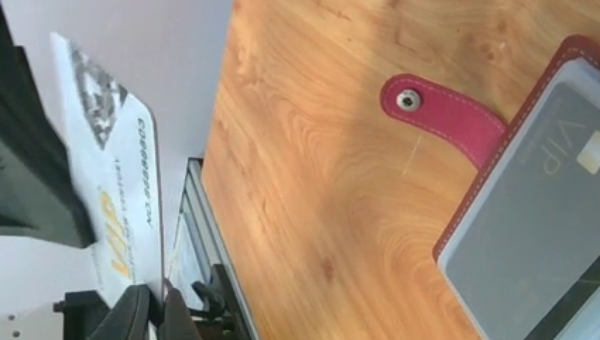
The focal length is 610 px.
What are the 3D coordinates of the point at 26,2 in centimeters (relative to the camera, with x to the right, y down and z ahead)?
(-28.9, -18.0, 61.6)

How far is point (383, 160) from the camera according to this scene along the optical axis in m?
0.331

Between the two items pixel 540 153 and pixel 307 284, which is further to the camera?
pixel 307 284

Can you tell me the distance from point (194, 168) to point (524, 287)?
1.872 ft

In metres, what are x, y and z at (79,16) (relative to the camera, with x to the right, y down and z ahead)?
(-0.238, -0.168, 0.639)

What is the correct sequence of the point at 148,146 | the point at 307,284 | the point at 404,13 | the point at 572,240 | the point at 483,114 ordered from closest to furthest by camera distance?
the point at 148,146
the point at 572,240
the point at 483,114
the point at 404,13
the point at 307,284

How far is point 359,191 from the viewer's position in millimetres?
351

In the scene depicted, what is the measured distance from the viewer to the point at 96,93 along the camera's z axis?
0.138 meters

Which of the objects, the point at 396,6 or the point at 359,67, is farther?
the point at 359,67

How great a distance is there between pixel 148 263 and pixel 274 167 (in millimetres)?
348

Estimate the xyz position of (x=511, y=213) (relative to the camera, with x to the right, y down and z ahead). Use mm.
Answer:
(71, 16, 227)

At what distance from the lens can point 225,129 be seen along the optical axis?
2.063ft

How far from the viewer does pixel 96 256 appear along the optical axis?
0.542 ft

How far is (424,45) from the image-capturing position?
307mm

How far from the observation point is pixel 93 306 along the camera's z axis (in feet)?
1.517

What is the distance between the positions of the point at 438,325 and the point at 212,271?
0.351 metres

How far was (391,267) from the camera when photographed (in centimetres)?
31.3

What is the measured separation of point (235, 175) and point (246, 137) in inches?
1.71

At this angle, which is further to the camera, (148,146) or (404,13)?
(404,13)

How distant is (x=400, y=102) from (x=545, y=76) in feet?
0.191

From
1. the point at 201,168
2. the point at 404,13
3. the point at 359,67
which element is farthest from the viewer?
the point at 201,168

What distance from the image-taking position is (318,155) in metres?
0.407

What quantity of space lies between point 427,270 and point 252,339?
0.250 meters
